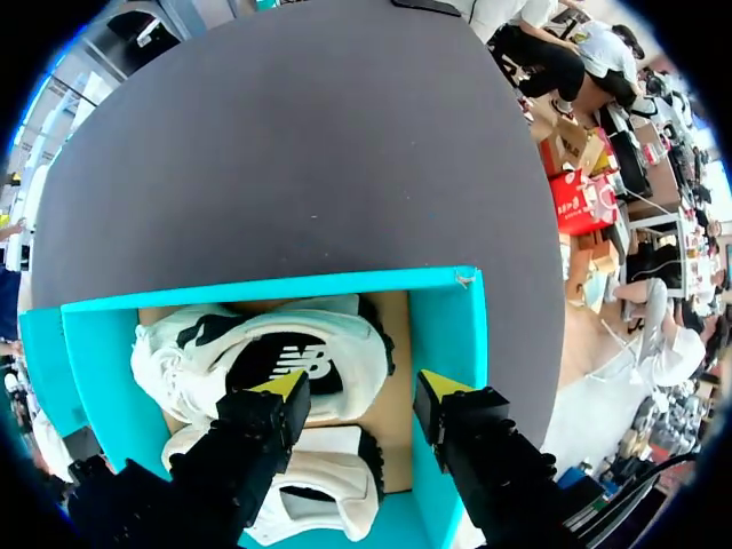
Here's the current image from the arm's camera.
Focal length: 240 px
Prompt: Which is the closer of the two, point x=323, y=86 or point x=272, y=283? Use a full sentence.
Response: Measured from the camera, the closer of point x=323, y=86 and point x=272, y=283 is point x=272, y=283.

Prompt: Checking: how far is point x=364, y=276 from my camera right now, in centimetres? Use a full sentence.
Response: Point x=364, y=276 has a depth from the camera of 10.3 cm.

Prompt: Work out how far point x=428, y=458 is from the camera's viewpoint. I need it in centimetres. Use a full sentence.
Response: The camera is separated from point x=428, y=458 by 17.9 cm.

